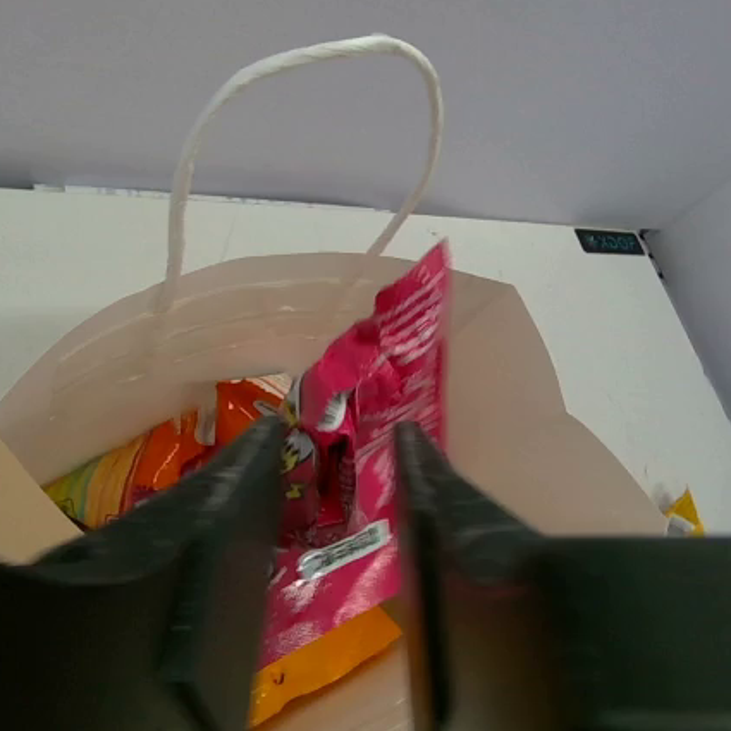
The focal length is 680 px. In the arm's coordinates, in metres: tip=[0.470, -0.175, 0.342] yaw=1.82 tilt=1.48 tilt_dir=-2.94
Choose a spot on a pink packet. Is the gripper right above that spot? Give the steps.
Pink packet: at (399, 353)
Going straight down, the gripper lands at: (321, 448)
Offset right in the image: about 0.010 m
Offset up in the image: about 0.017 m
Image right, in the arm's axes = (cos(yaw), sin(yaw)) = (cos(1.82), sin(1.82)) = (-0.247, 0.969)
Image up, in the arm's axes = (-sin(yaw), cos(yaw)) = (-0.969, -0.247)
Move = offset right * image right + offset up * image up = 0.010 * (-0.247, 0.969) + 0.017 * (-0.969, -0.247) = (-0.019, 0.005) m
Goal = tip + move = (0.470, -0.175) + (-0.019, 0.005) = (0.451, -0.170) m
Length of the move = sqrt((-0.019)^2 + 0.005^2) = 0.01965 m
Lined up (within 0.02 m)? 0.01965 < 0.02, so yes
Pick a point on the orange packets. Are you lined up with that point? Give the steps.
Orange packets: at (193, 448)
Going straight down, the gripper lands at: (321, 448)
Offset right in the image: about -0.003 m
Offset up in the image: about 0.057 m
Image right, in the arm's axes = (cos(yaw), sin(yaw)) = (cos(1.82), sin(1.82)) = (-0.247, 0.969)
Image up, in the arm's axes = (-sin(yaw), cos(yaw)) = (-0.969, -0.247)
Move = offset right * image right + offset up * image up = -0.003 * (-0.247, 0.969) + 0.057 * (-0.969, -0.247) = (-0.054, -0.017) m
Goal = tip + move = (0.470, -0.175) + (-0.054, -0.017) = (0.416, -0.192) m
Length of the move = sqrt((-0.054)^2 + (-0.017)^2) = 0.057 m
Lined up (within 0.02 m)? 0.057 >= 0.02, so no
